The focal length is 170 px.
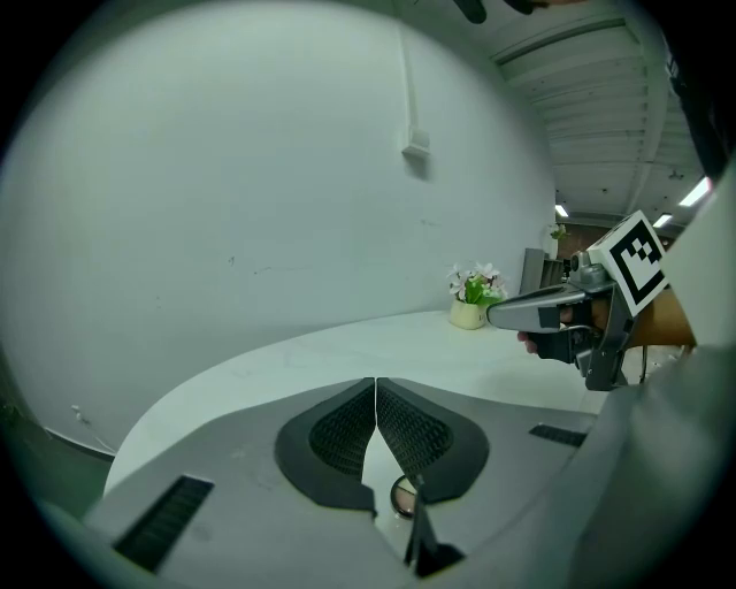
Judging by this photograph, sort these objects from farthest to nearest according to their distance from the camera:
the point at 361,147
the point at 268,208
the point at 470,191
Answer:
the point at 470,191, the point at 361,147, the point at 268,208

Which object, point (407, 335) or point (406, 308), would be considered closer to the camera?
point (407, 335)

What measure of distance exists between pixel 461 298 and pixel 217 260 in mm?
645

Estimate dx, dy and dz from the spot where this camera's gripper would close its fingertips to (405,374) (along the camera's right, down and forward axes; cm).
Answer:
(5.9, 10.0, 20.0)

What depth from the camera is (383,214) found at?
18.88 inches

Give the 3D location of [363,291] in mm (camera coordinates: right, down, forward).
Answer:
(-18, -7, 515)

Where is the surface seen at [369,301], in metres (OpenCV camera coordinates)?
(-0.001, 0.024, 0.532)

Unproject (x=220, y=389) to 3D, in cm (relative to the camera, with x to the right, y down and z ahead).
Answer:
(-27.3, 17.4, 23.4)

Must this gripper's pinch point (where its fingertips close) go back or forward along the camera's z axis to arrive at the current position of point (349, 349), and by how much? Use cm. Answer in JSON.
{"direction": "forward", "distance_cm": 28.4}

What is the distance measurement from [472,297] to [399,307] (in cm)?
23.4

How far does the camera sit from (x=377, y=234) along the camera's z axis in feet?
1.600

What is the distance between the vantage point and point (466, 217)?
615mm

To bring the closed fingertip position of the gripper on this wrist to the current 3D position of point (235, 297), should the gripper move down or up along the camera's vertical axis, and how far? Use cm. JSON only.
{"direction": "up", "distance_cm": 4.5}

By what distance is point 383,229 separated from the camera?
1.611 ft

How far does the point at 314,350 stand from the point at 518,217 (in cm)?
122.9

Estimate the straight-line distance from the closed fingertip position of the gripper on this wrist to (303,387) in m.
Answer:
0.234

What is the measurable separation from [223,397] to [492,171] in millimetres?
1203

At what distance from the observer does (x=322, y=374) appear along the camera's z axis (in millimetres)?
307

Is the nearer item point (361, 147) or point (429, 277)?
point (361, 147)

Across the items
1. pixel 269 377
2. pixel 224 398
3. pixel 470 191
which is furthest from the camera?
pixel 470 191

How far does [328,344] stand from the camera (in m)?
0.410

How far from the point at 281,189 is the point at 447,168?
56.7cm

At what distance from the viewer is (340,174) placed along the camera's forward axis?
403 mm

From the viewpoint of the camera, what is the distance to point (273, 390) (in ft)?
0.843

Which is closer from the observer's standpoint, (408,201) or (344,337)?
(344,337)

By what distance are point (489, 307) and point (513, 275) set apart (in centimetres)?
104.6

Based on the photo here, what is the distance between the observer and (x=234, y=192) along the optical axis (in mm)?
315
